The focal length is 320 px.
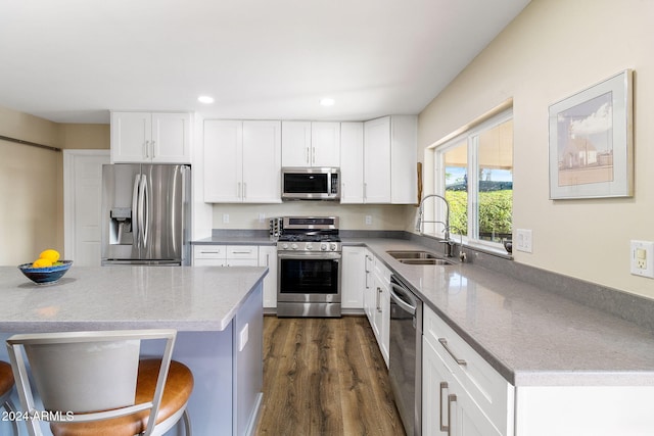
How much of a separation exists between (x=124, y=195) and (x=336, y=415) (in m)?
3.05

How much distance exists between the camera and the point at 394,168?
3.69m

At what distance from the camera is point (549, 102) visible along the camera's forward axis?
1.48 metres

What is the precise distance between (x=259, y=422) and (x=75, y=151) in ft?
13.7

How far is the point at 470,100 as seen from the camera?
7.55ft

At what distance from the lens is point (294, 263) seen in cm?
362

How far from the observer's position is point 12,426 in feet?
4.21

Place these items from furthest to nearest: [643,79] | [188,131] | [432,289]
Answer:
1. [188,131]
2. [432,289]
3. [643,79]

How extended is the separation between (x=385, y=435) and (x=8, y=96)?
14.5 ft

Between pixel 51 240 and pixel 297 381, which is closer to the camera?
pixel 297 381

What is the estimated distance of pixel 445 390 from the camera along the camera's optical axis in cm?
120

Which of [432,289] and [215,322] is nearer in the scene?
[215,322]

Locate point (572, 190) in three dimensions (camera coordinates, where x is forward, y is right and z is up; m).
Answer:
(1.32, 1.01, 0.11)

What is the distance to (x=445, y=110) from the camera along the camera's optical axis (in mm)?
2803

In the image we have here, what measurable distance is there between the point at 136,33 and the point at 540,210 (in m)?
2.51

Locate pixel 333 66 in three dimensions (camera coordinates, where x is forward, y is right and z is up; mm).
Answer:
(2395, 50, 1128)

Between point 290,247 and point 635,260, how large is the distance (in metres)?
2.94

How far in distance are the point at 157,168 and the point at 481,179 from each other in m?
3.18

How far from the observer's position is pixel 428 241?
10.3ft

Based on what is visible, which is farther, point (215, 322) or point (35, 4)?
point (35, 4)

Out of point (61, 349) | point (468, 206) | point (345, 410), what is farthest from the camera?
point (468, 206)

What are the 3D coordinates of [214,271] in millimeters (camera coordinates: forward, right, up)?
(1917, -674, -317)

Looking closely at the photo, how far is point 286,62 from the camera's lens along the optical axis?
2.35 metres
